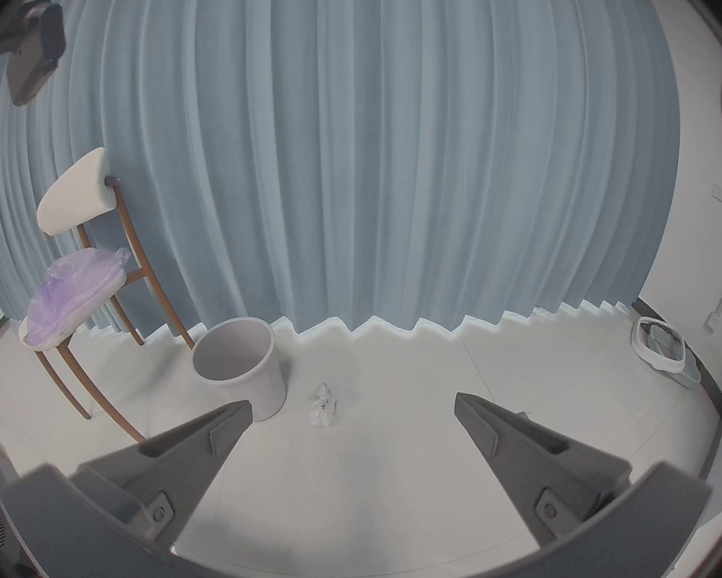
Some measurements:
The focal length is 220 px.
(1) What distance is point 419,296 from the camera at?
Solution: 79.0 centimeters.
(2) Is point 225,246 further away from the camera than point 320,462? Reply YES or NO.
Solution: YES.
(3) Estimate how far from the lens point 409,283 is.
Solution: 75.2 centimeters.
(4) Estimate the camera's range to point 357,260.
Solution: 68.8 centimeters.
(5) What distance separates point 449,435 from the camera?
Solution: 51.2 centimeters.
(6) Determine whether point 214,196 is positioned at a distance of less than 100 centimeters from the camera. Reply YES or NO.
Solution: YES.
